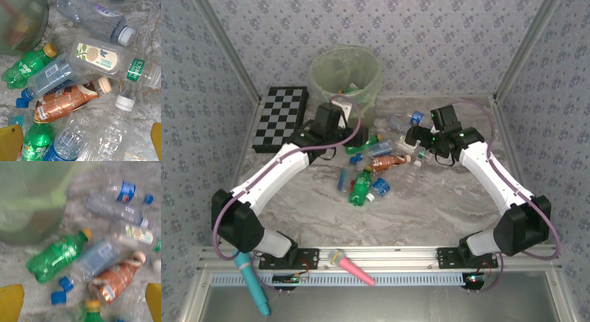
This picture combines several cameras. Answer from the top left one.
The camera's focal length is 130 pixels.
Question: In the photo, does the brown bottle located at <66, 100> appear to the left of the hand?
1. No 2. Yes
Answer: 2

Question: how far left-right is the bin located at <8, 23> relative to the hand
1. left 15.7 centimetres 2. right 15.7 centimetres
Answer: 1

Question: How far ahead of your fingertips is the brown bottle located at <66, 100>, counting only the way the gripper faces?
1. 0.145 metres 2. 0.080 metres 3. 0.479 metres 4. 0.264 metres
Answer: 1

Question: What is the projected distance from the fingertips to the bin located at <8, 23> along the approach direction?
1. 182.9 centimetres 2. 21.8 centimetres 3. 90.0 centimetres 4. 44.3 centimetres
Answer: 2

